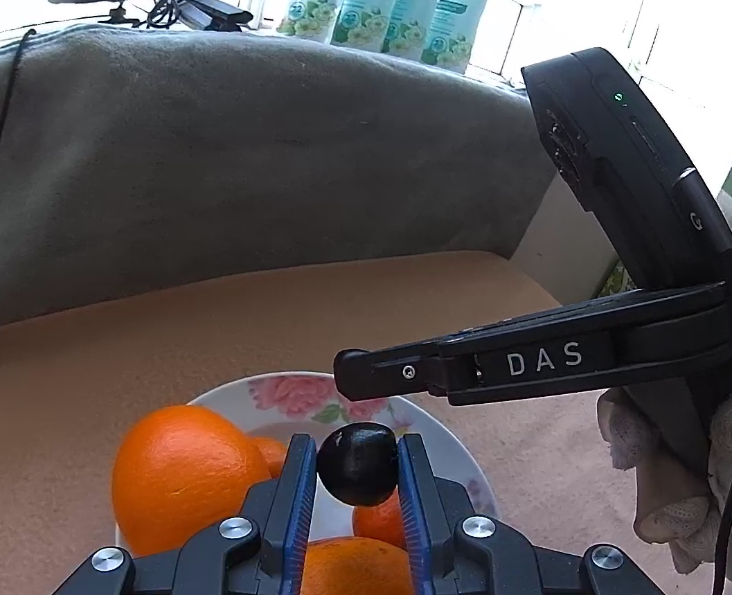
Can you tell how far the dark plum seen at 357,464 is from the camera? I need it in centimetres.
10.8 cm
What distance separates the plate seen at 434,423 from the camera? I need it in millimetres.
224 mm
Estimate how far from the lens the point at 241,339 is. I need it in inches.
10.9 in
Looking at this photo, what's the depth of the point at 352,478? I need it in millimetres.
107 mm
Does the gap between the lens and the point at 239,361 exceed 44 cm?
no
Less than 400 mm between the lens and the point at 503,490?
yes
